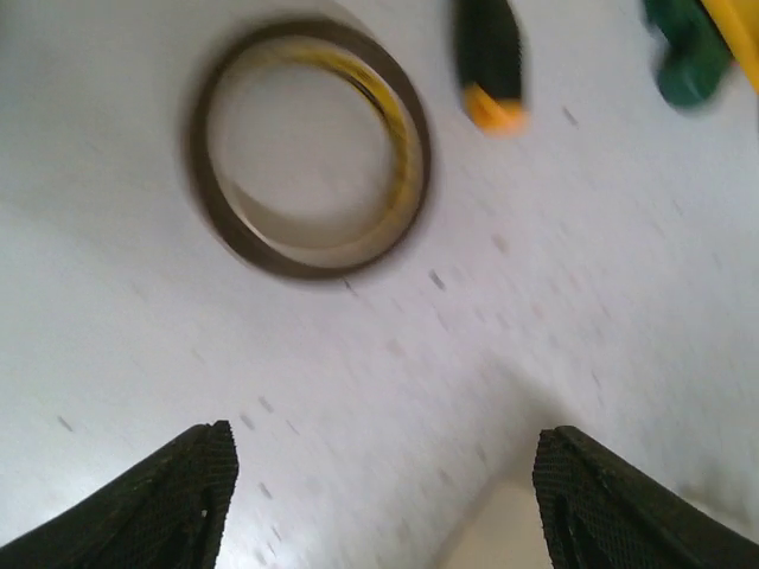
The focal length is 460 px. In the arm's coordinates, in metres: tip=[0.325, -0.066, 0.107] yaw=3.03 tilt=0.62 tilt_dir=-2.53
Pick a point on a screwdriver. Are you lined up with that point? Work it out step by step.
Screwdriver: pixel (489, 65)
Going straight down, the gripper lands at: (272, 362)
Offset right in the image ≈ 0.089 m
Offset up in the image ≈ 0.124 m
Image right, in the arm's axes = (cos(yaw), sin(yaw)) = (cos(3.03), sin(3.03)) = (-0.994, 0.111)
Image up, in the arm's axes = (-sin(yaw), cos(yaw)) = (-0.111, -0.994)
Move = offset right × image right + offset up × image up = 0.089 × (-0.994, 0.111) + 0.124 × (-0.111, -0.994) = (-0.102, -0.113) m
New position = tip + move = (0.325, -0.066) + (-0.102, -0.113) = (0.223, -0.179) m
Distance to move = √((-0.102)² + (-0.113)²) = 0.152 m
Lined up (within 0.02 m)? 0.152 ≥ 0.02, so no
